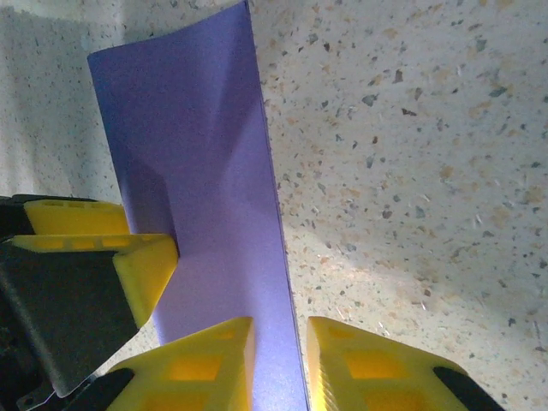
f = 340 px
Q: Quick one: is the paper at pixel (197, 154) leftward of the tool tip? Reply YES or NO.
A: YES
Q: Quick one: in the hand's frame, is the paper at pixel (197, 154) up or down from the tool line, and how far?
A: up 2.8cm
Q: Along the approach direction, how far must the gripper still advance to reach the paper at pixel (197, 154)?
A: about 7.7cm
